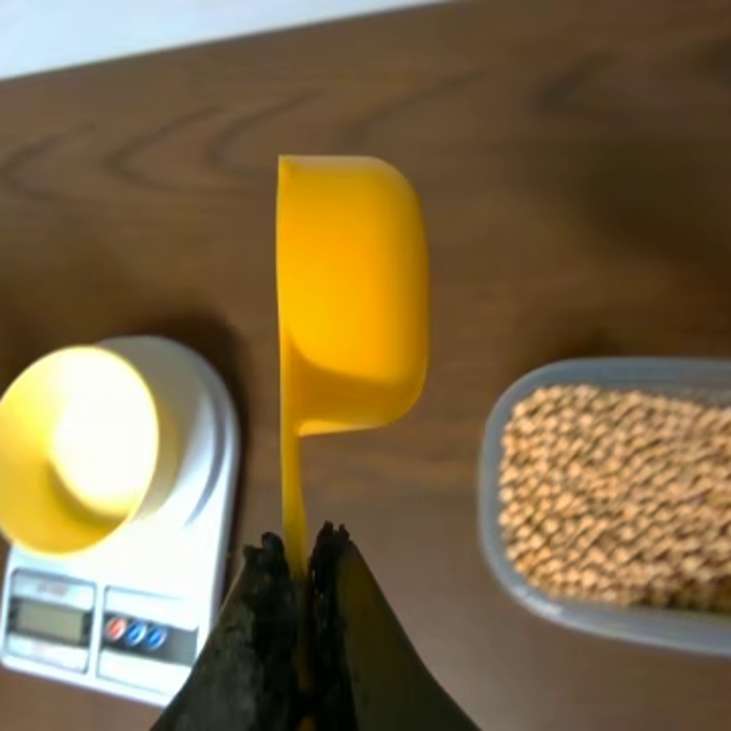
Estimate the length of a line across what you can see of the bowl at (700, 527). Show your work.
Physical size ≈ 12.2 cm
Edge pixels: (694, 651), (709, 361)
Apparent size = √((709 - 694)² + (651 - 361)²) = 290 px
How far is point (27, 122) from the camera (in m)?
0.580
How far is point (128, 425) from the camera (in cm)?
40.8
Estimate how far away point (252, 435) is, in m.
0.428
